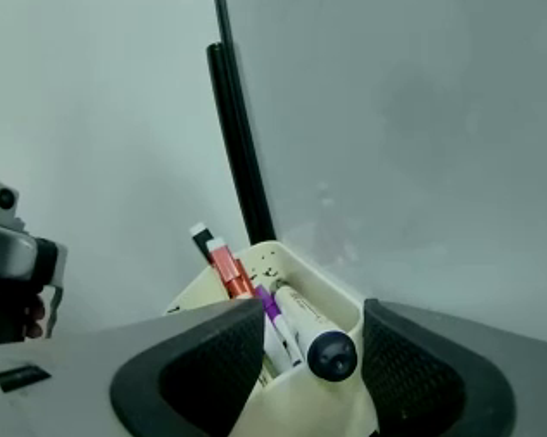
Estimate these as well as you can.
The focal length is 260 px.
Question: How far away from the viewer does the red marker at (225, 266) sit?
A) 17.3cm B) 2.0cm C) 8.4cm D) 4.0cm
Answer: A

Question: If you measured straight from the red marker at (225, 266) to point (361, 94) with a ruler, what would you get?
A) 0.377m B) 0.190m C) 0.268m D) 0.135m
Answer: D

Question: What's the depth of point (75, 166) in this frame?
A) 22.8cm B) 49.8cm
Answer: B

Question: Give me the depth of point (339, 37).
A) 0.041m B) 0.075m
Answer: B

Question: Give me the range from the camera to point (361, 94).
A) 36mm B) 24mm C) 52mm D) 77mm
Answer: D

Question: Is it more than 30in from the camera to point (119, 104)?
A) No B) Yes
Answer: A

